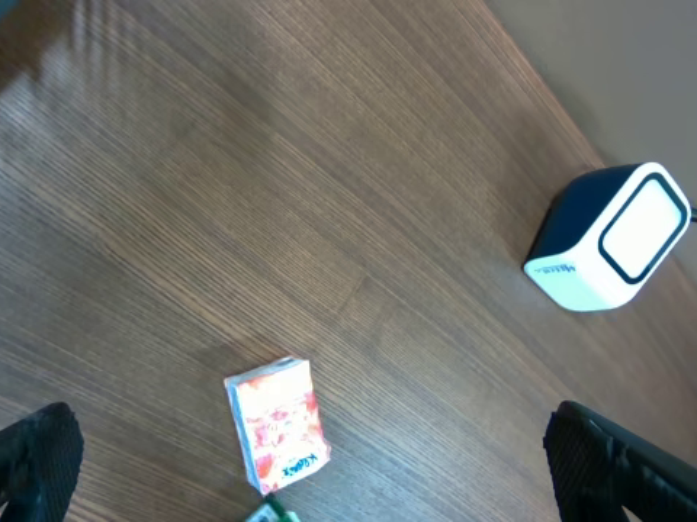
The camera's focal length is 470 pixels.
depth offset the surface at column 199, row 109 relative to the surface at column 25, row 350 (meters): 0.056
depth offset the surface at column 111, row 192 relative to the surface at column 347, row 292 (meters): -0.082
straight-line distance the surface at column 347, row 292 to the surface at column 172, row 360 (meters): 0.134
